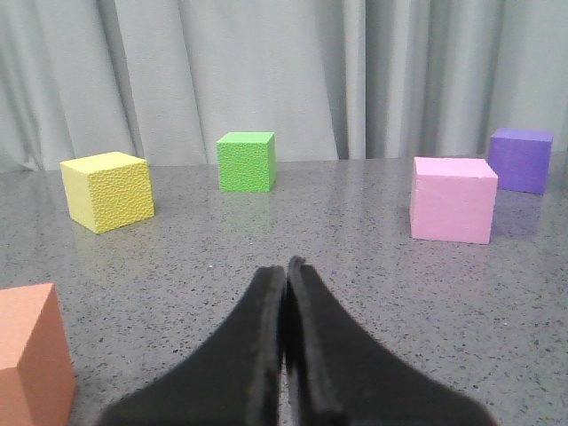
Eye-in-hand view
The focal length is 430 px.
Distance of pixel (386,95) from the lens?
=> Around 650 millimetres.
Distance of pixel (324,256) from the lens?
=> Around 354 millimetres.
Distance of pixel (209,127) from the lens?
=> Around 632 millimetres.
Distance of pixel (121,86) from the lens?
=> Around 613 millimetres.
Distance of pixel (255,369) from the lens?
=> Around 68 millimetres.
